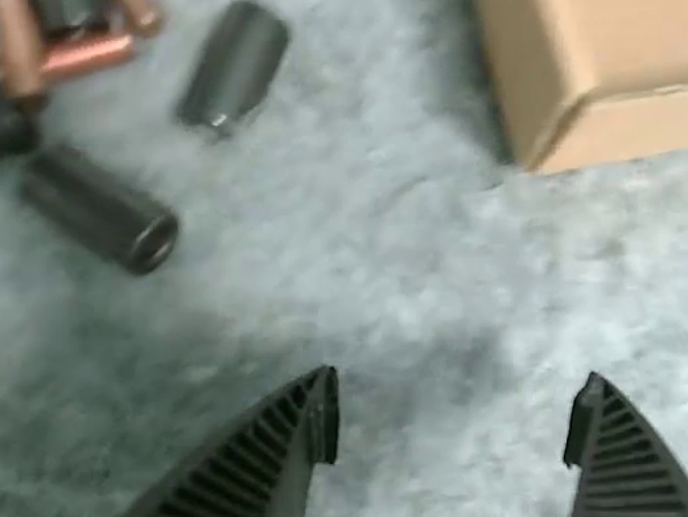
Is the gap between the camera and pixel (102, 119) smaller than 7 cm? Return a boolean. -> False
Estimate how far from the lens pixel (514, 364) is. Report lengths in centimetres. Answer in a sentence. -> In this image, the depth of pixel (514, 364) is roughly 14.1 cm.
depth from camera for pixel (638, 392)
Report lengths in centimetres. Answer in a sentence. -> The camera is separated from pixel (638, 392) by 13.9 cm.
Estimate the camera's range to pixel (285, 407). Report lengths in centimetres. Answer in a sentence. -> Measured from the camera, pixel (285, 407) is 11.1 cm away.
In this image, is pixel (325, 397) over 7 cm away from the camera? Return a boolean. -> True
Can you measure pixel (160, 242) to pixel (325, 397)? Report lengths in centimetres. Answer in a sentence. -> The straight-line distance between pixel (160, 242) and pixel (325, 397) is 5.7 cm.
